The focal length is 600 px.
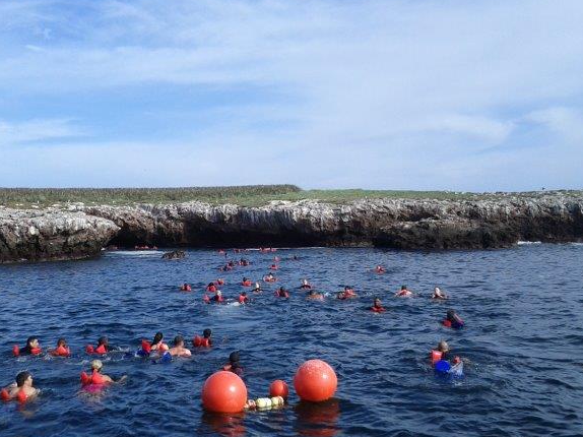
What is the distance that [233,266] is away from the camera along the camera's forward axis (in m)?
41.1

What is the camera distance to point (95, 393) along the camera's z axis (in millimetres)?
15185

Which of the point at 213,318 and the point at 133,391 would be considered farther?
the point at 213,318

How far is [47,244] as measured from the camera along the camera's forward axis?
43643 millimetres

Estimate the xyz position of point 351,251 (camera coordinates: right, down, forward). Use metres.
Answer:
(4.97, 2.75, 49.79)

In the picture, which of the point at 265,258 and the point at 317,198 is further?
the point at 317,198

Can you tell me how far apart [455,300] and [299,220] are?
90.9 feet

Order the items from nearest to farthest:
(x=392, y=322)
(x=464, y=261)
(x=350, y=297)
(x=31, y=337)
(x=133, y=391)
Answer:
1. (x=133, y=391)
2. (x=31, y=337)
3. (x=392, y=322)
4. (x=350, y=297)
5. (x=464, y=261)

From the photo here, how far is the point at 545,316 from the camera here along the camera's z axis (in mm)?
23407

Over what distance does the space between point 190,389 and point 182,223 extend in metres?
42.2

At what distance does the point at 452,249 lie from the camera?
48.7 m

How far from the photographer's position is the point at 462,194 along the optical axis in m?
67.8

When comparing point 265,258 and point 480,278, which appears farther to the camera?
point 265,258

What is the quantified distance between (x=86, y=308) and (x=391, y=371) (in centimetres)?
1549

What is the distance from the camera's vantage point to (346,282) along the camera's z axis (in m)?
33.2

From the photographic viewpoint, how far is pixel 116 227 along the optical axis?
4853cm

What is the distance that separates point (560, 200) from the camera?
54913mm

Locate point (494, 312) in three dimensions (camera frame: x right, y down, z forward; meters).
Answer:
(8.08, 3.77, 24.34)

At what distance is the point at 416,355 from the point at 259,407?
644 cm

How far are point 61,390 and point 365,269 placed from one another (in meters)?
24.8

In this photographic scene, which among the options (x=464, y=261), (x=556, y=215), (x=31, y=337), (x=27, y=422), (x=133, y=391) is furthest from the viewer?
(x=556, y=215)

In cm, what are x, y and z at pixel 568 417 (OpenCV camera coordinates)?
(601, 433, 1331)

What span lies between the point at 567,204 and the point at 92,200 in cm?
4688
